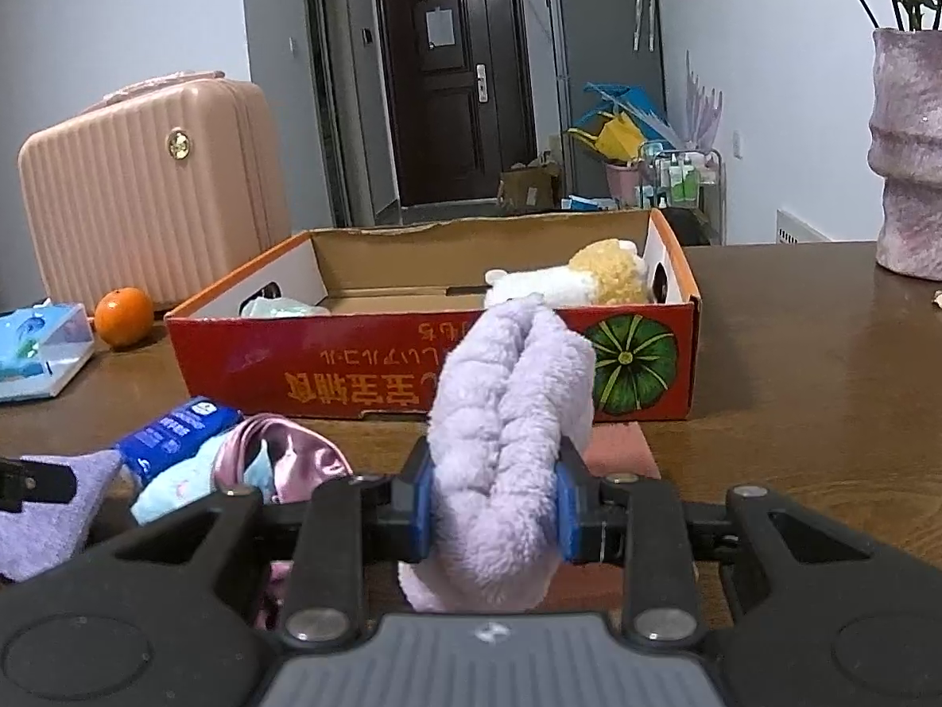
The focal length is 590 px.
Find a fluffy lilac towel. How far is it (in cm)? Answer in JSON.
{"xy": [505, 437], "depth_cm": 12.8}
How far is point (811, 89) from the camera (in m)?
1.122
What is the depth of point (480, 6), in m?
4.283
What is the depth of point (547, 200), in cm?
424.9
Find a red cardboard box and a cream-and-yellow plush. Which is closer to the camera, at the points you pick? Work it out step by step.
Red cardboard box: pixel (366, 374), depth ~ 33.1 cm
Cream-and-yellow plush: pixel (580, 282), depth ~ 40.0 cm
Comparison: 33.1 < 40.0
Closer to the camera: red cardboard box
